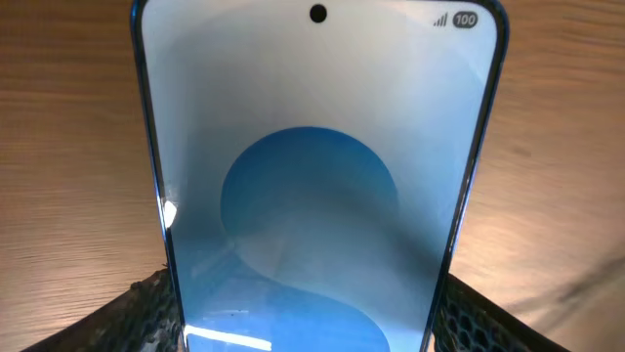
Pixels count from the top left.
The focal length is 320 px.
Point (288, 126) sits 0.071 m from the camera.
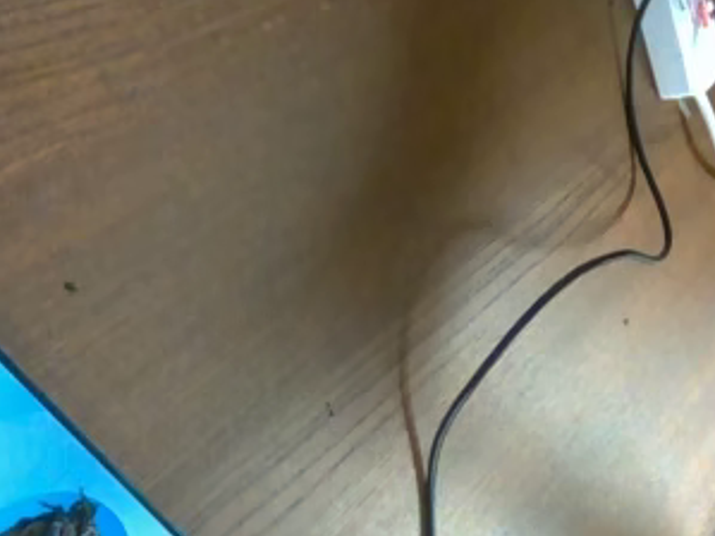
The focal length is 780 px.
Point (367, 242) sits 0.345 m from the camera.
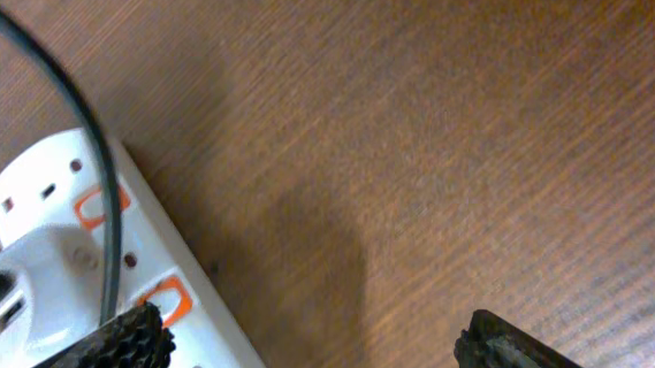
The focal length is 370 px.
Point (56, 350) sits 0.125 m from the camera.
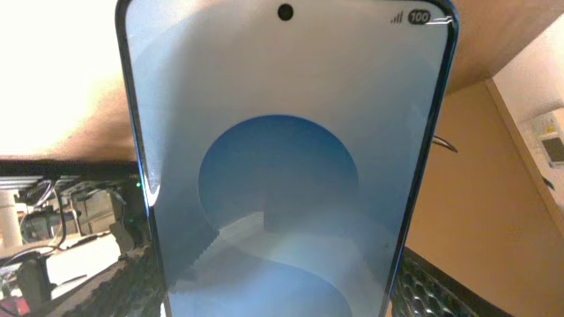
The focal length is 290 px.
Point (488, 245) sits 0.746 m from the camera.
